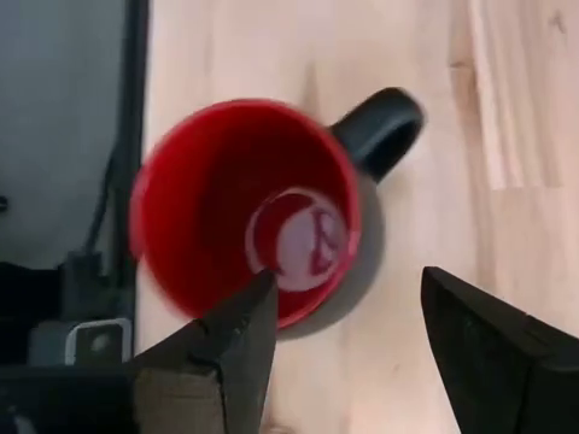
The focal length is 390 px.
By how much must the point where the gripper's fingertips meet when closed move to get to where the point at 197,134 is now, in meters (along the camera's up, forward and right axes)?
(0.052, 0.053, -0.055)

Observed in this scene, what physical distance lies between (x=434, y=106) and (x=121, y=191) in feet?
0.718

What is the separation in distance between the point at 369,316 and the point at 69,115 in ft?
4.500

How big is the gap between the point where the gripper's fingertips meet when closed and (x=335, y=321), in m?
0.134

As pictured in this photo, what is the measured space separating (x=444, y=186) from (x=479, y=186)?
0.066ft

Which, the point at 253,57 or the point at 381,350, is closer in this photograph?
the point at 381,350

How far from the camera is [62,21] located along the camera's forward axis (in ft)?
4.529

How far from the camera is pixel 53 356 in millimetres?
214

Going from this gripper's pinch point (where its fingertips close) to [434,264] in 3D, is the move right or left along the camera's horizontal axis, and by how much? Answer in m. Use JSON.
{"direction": "right", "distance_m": 0.067}

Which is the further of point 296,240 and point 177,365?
point 296,240

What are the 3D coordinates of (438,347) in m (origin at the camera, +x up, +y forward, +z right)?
(-0.031, 0.090, 0.035)

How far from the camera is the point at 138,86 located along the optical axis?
0.295m

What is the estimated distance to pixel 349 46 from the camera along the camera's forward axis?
26.1 cm

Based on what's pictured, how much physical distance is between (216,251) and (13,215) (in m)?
1.370

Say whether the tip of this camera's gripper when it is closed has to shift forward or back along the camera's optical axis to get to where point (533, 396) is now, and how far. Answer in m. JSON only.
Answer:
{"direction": "back", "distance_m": 0.051}

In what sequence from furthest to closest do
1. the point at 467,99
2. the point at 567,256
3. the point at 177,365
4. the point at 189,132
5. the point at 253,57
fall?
the point at 253,57 > the point at 467,99 > the point at 567,256 > the point at 189,132 > the point at 177,365

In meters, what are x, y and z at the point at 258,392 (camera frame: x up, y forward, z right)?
(-0.037, 0.083, -0.006)

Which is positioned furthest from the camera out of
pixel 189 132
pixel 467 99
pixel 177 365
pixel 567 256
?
pixel 467 99

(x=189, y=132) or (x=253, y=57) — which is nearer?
(x=189, y=132)

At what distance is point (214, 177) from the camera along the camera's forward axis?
18.9cm

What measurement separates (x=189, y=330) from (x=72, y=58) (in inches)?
60.98

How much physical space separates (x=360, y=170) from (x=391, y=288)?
10.6cm

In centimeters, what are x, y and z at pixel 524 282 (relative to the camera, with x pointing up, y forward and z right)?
(-3.7, 21.2, 13.3)

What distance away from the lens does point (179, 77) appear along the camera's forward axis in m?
0.289

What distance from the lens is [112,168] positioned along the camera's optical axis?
0.946 feet

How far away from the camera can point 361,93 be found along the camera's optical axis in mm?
254

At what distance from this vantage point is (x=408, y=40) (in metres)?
0.252
